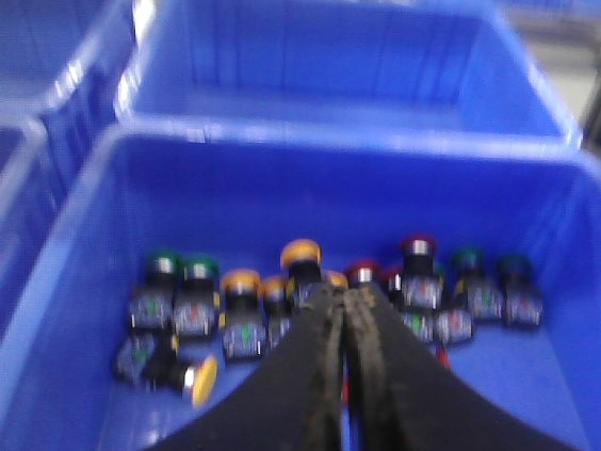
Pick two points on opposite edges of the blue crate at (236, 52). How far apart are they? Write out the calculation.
Real size ≈ 42.6 cm
Opposite edges: (140, 47), (542, 75)
Apparent size = sqrt((542 - 140)^2 + (75 - 47)^2) = 403 px
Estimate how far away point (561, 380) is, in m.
0.49
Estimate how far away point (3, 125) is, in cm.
40.7
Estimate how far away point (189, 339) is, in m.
0.45
